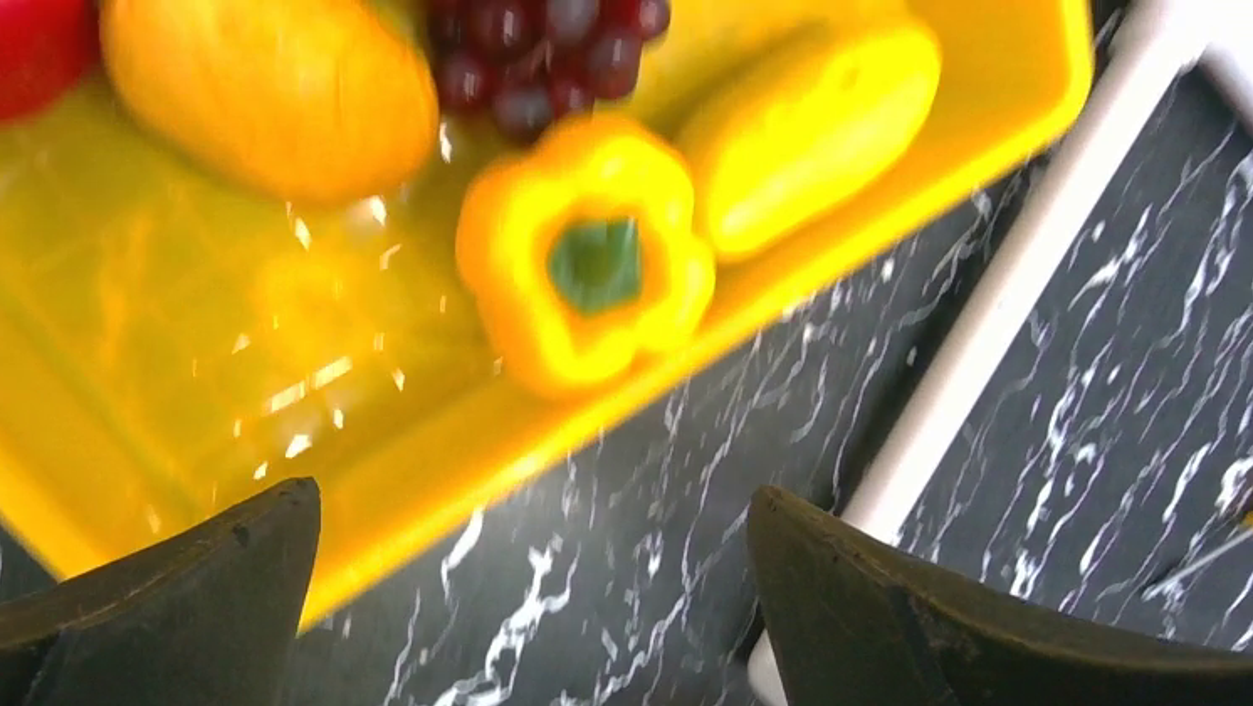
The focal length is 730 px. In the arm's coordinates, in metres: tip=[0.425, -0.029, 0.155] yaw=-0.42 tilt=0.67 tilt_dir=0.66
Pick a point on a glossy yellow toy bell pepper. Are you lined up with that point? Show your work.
Glossy yellow toy bell pepper: pixel (583, 252)
Going straight down, the gripper lands at: (410, 359)
Offset right in the image ~ 0.034 m
Offset up in the image ~ 0.044 m
Image right, in the arm's axes = (cos(yaw), sin(yaw)) = (cos(-0.42), sin(-0.42)) = (0.913, -0.408)
Image up, in the arm's axes = (-sin(yaw), cos(yaw)) = (0.408, 0.913)
Move = offset right * image right + offset up * image up = 0.034 * (0.913, -0.408) + 0.044 * (0.408, 0.913) = (0.049, 0.026) m
Goal = tip + move = (0.425, -0.029) + (0.049, 0.026) = (0.474, -0.003) m
Distance to move = sqrt(0.049**2 + 0.026**2) = 0.055 m
Lined up (within 0.02 m)? 0.055 >= 0.02, so no
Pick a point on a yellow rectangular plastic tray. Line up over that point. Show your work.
Yellow rectangular plastic tray: pixel (96, 422)
Going straight down, the gripper lands at: (410, 359)
Offset right in the image ~ -0.104 m
Offset up in the image ~ -0.012 m
Image right, in the arm's axes = (cos(yaw), sin(yaw)) = (cos(-0.42), sin(-0.42)) = (0.913, -0.408)
Image up, in the arm's axes = (-sin(yaw), cos(yaw)) = (0.408, 0.913)
Move = offset right * image right + offset up * image up = -0.104 * (0.913, -0.408) + (-0.012) * (0.408, 0.913) = (-0.100, 0.031) m
Goal = tip + move = (0.425, -0.029) + (-0.100, 0.031) = (0.325, 0.002) m
Distance to move = sqrt((-0.100)**2 + 0.031**2) = 0.105 m
Lined up before the move (within 0.02 m)? 0.105 >= 0.02, so no
